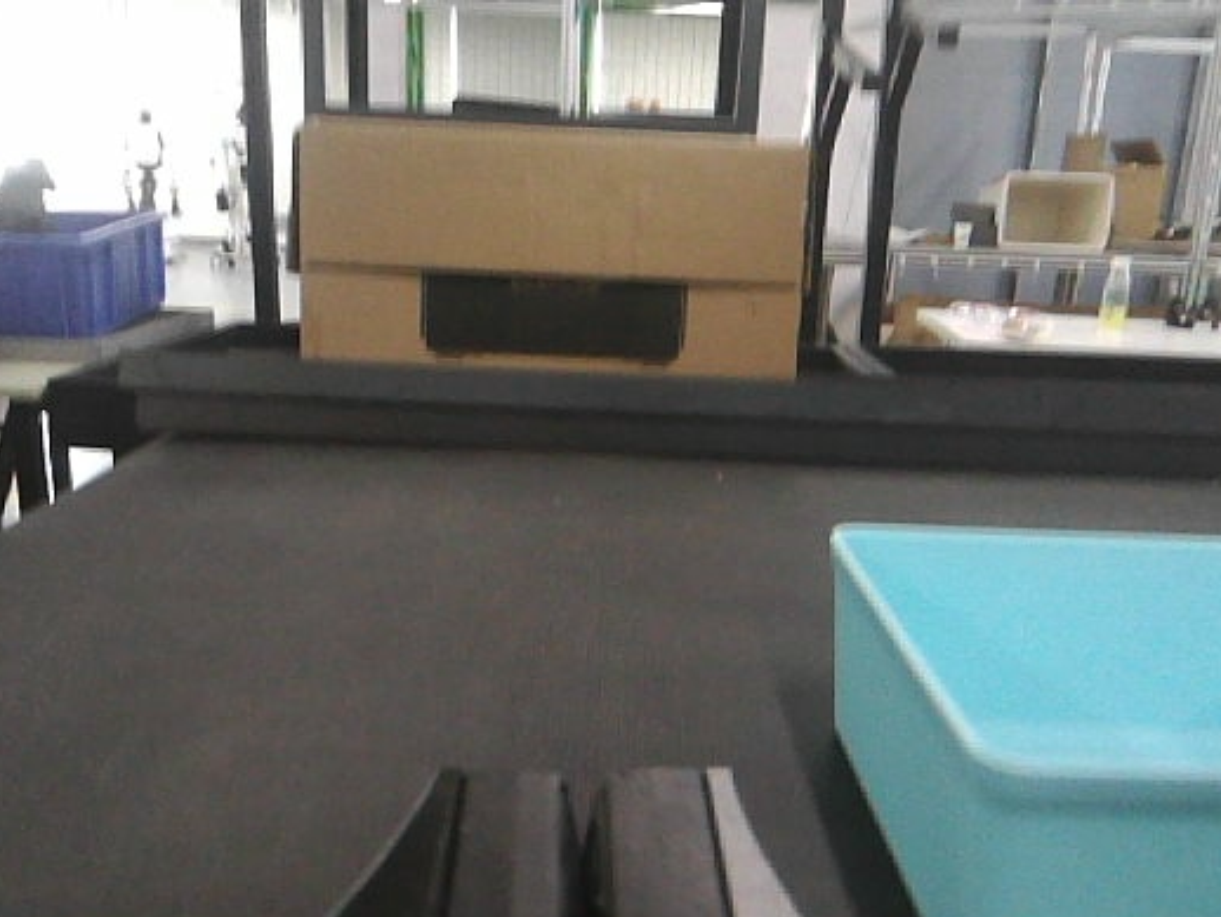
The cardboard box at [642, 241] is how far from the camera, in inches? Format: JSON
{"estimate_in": 42.5}
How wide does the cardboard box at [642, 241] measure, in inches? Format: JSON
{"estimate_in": 8.6}
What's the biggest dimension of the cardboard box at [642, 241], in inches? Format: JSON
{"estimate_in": 18.4}
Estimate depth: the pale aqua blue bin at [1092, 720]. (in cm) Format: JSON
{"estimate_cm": 56.7}
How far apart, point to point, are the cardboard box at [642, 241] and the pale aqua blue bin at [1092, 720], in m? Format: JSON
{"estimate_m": 0.649}
